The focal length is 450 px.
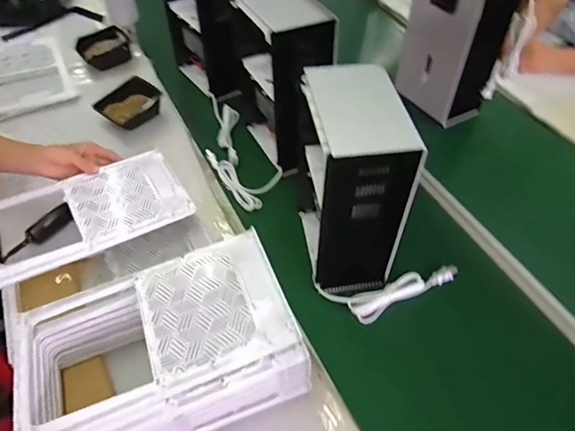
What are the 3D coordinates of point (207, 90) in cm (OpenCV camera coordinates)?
(-22.2, -34.9, 126.3)

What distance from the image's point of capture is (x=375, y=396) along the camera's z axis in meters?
0.952

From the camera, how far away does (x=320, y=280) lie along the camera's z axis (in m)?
0.800

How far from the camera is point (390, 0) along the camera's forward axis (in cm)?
174.4

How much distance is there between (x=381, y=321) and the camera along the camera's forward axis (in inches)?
39.93

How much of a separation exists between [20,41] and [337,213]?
4.217 feet

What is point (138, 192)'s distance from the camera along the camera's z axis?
0.846 m

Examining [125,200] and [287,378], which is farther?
[125,200]

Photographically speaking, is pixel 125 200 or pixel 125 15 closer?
pixel 125 200

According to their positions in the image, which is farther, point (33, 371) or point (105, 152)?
point (105, 152)

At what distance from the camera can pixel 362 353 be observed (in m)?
0.993

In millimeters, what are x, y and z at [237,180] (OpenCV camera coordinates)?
(-113, -79, 1023)

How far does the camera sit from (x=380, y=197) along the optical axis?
2.152 feet

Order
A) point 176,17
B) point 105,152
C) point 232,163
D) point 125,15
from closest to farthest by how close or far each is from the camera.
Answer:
point 105,152 < point 232,163 < point 176,17 < point 125,15

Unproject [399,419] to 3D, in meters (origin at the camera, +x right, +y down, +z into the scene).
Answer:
(0.232, 0.423, 0.911)

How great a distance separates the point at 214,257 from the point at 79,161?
1.342 feet

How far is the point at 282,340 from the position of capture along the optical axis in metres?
0.584

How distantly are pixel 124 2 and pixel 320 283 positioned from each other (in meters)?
1.042

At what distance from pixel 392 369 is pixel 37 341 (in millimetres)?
678

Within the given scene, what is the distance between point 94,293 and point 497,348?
0.748m

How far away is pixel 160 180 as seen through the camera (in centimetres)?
86.2

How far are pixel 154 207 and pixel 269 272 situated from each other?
0.298 metres

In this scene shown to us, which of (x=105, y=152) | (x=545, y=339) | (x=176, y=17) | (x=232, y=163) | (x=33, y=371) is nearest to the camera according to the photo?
(x=33, y=371)
